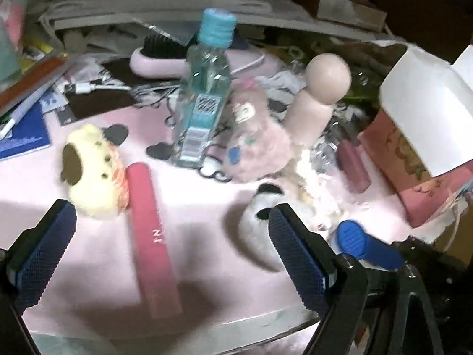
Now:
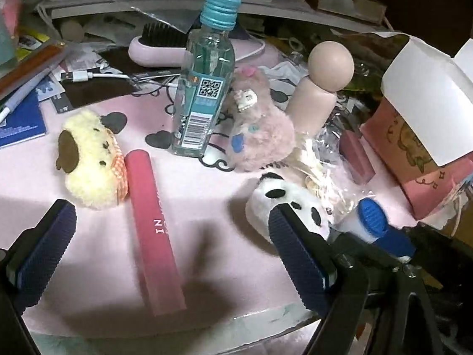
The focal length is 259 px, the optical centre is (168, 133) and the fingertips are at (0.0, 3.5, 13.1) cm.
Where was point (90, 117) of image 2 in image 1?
[93, 131]
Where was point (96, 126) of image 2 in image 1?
[98, 139]
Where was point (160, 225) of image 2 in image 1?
[158, 234]
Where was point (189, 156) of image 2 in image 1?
[187, 167]
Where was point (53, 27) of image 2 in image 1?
[56, 37]
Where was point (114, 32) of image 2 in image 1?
[116, 42]
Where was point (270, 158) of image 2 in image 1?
[267, 170]
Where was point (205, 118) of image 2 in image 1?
[203, 132]
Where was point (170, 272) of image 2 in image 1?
[167, 279]
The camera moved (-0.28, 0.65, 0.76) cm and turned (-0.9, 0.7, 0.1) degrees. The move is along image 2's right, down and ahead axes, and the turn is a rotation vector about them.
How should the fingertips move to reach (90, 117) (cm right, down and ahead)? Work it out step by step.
Match in image 1: (93, 131)
Lens distortion: small
Without the rotation = (93, 131) rotated by (0.9, -0.7, -0.1) degrees = (90, 127)
Shift in y = 127 - 117 = 10 px
Pixels from centre = 127 - 133 = -6 px
Depth = (focal length * move down - pixels from centre * move ahead) / shift = (259 * 0.65 - (-6) * 0.76) / 10 = (168.35 - (-4.56)) / 10 = 172.91 / 10 = 17.3 cm
Right of the camera ~ -5.4 cm
Down from the camera ~ -1.1 cm
Offset = (right, down, depth) - fingertips = (-5.4, -1.1, 17.3) - (0.0, 3.5, 13.1) = (-5.4, -4.6, 4.2) cm
Between the fingers? no
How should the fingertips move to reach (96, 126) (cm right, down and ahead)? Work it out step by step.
Match in image 1: (98, 139)
Lens distortion: small
Without the rotation = (98, 139) rotated by (0.9, -0.7, -0.1) degrees = (95, 135)
Shift in y = 135 - 126 = 9 px, too small to triangulate
Depth ~ 16.4 cm
Right of the camera ~ -4.7 cm
Down from the camera ~ -0.5 cm
Offset = (right, down, depth) - fingertips = (-4.7, -0.5, 16.4) - (0.0, 3.5, 13.1) = (-4.7, -4.0, 3.3) cm
Between the fingers? no
